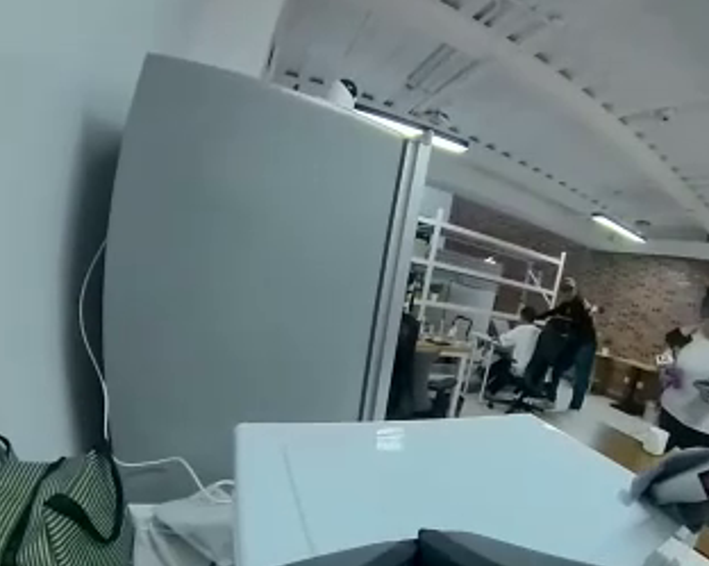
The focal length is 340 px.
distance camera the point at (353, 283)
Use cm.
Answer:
~70.9 cm
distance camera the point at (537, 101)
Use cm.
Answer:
~253.6 cm
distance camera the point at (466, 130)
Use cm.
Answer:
~337.1 cm
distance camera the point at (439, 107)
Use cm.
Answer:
~315.8 cm
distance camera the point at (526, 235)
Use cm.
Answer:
~420.1 cm
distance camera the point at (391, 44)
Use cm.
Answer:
~250.5 cm
